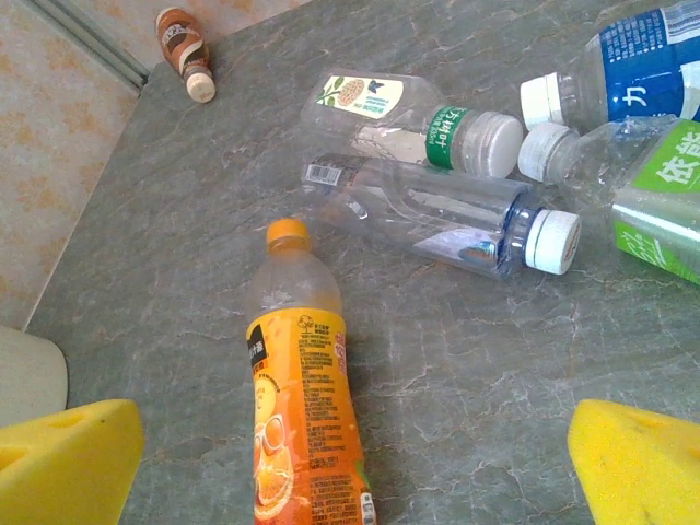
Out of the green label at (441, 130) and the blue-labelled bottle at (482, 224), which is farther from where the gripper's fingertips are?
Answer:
green label
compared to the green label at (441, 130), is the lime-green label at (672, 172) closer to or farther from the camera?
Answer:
closer
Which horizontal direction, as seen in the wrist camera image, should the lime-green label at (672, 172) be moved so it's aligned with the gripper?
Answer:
left
